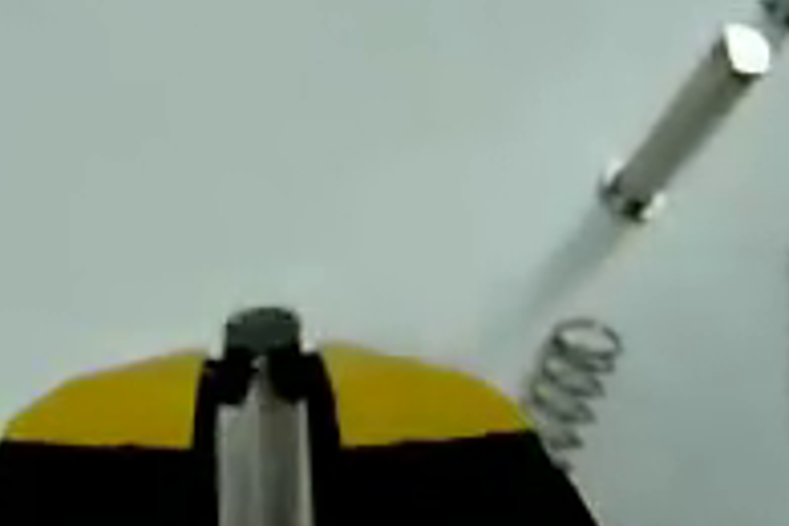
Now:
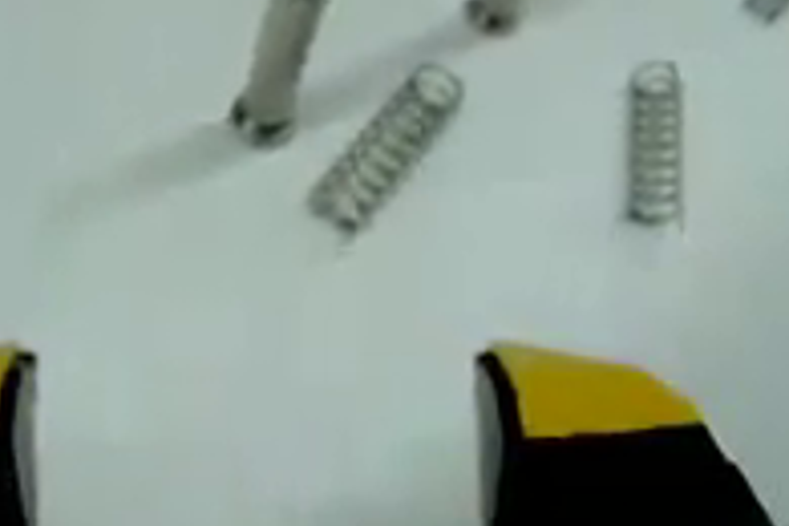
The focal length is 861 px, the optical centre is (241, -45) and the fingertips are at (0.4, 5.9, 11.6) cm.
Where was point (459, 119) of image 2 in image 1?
[611, 356]
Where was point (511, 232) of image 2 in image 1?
[687, 470]
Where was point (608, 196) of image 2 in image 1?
[787, 400]
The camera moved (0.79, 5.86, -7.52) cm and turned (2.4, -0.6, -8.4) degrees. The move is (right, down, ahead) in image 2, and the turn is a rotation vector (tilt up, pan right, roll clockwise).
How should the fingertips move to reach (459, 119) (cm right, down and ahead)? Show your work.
Same point in image 1: (611, 356)
Lens distortion: too large to triangulate
Depth by eye ≈ 22.8 cm
Right of the camera ≈ 6.0 cm
Down from the camera ≈ 4.5 cm
From the fingertips = (right, down, depth) - fingertips = (6.0, 4.5, 22.8) - (0.4, 5.9, 11.6) = (5.6, -1.4, 11.2) cm
Between the fingers? no
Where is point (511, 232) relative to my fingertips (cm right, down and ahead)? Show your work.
Same point in image 1: (687, 470)
Lens distortion: too large to triangulate
Depth by eye ≈ 20.3 cm
Right of the camera ≈ 6.9 cm
Down from the camera ≈ 7.0 cm
From the fingertips = (right, down, depth) - fingertips = (6.9, 7.0, 20.3) - (0.4, 5.9, 11.6) = (6.5, 1.1, 8.7) cm
Between the fingers? no
